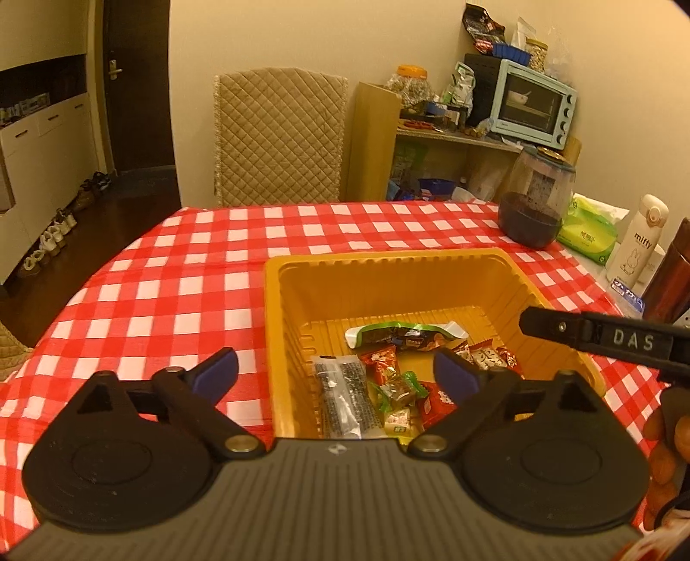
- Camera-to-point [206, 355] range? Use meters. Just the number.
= 0.285
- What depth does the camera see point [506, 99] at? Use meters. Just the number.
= 0.971
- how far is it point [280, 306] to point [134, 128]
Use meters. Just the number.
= 3.055
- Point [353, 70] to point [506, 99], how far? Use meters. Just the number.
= 0.610
